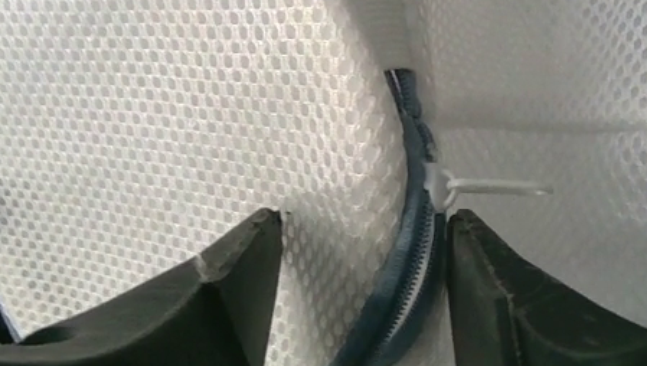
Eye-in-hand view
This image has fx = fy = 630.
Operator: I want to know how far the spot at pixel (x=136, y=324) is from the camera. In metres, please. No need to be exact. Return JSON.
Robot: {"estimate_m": 0.08}
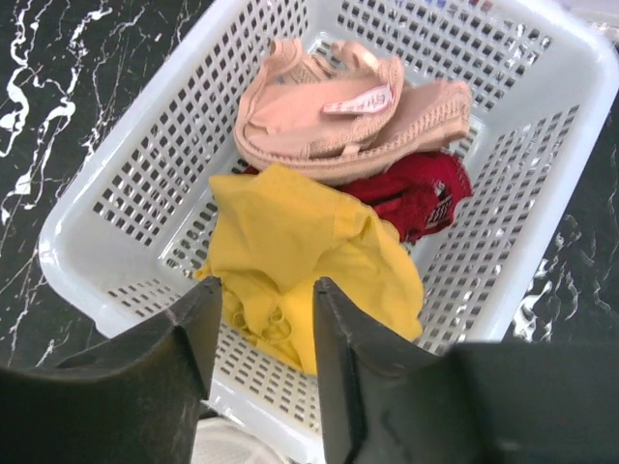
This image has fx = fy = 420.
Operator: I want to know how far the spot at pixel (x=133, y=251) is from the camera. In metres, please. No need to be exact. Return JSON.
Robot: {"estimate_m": 0.31}
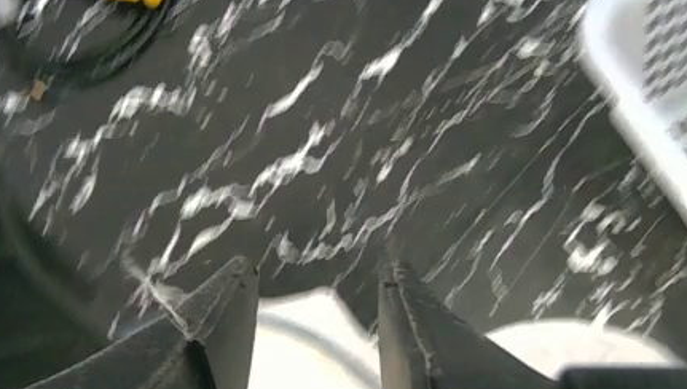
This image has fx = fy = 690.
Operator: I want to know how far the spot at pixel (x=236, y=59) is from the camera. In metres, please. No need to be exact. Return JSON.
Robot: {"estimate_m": 0.52}
